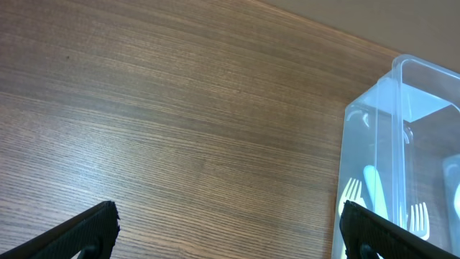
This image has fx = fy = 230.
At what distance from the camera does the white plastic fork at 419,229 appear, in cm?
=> 28.8
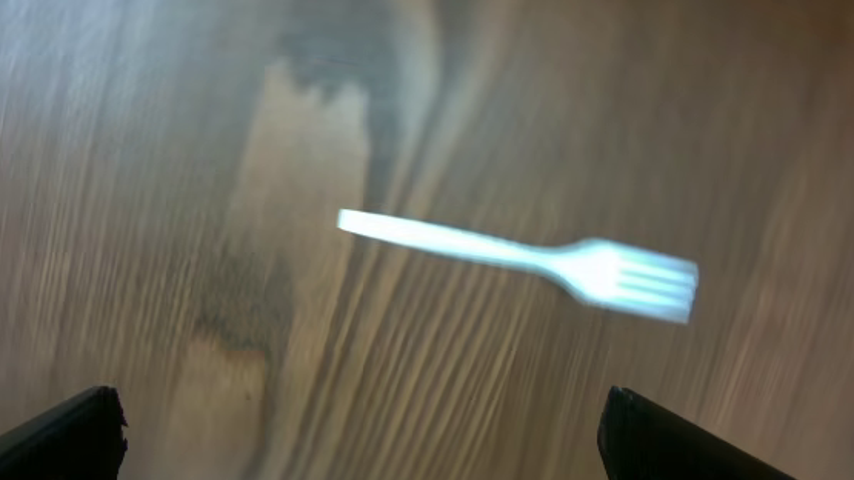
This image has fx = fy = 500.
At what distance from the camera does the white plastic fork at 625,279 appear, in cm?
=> 25.6
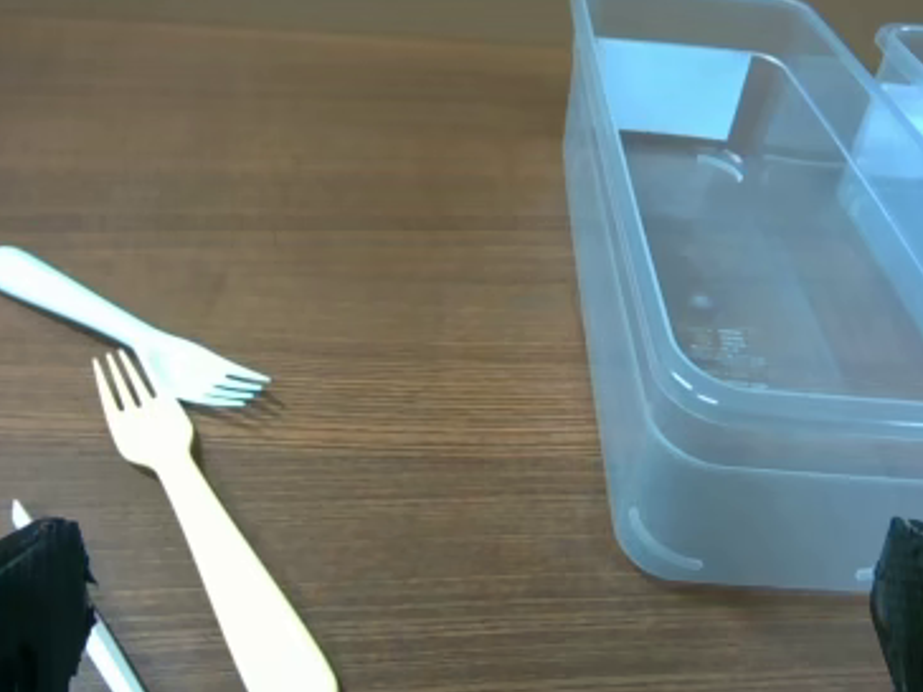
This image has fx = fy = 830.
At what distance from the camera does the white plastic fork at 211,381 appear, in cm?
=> 31.9
